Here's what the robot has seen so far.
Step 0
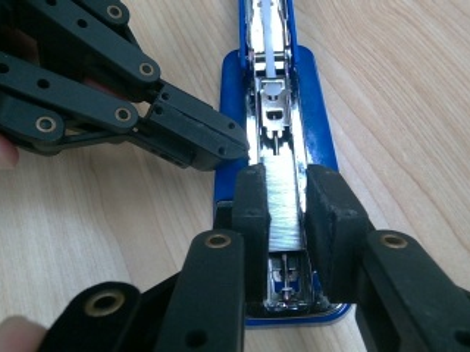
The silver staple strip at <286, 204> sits 10.0 cm from the camera.
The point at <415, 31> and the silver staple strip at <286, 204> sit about 14.6 cm from each other.
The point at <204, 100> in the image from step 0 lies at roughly 17.2 cm from the camera.
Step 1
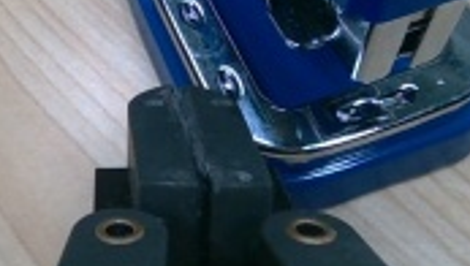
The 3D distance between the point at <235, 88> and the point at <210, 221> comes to 2.6 cm.
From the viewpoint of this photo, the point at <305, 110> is 10.4 cm away.
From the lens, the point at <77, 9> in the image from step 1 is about 13.3 cm away.
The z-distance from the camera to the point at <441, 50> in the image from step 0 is 16.7 cm.
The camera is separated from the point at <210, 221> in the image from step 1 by 7.5 cm.
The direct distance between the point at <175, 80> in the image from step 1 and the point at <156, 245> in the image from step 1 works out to 4.7 cm.
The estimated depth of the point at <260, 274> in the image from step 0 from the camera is 7.4 cm.
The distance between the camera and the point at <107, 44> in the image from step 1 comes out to 12.8 cm.
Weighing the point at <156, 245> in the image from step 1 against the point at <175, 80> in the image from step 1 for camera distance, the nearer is the point at <156, 245> in the image from step 1.
